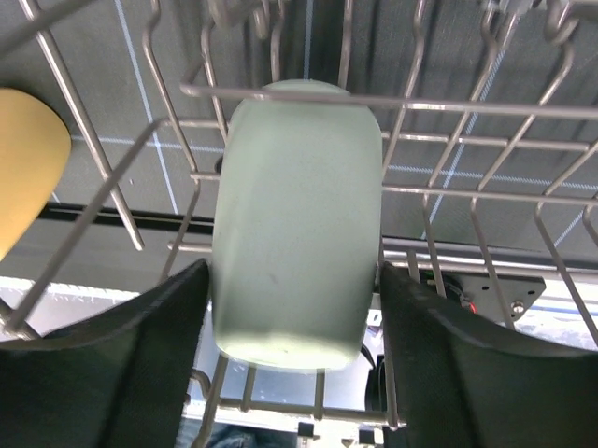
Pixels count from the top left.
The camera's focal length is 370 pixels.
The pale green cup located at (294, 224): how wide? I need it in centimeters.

approximately 6.4 centimeters

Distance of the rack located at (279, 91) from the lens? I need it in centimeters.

approximately 14.0 centimeters

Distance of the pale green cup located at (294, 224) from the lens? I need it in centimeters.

approximately 12.6 centimeters

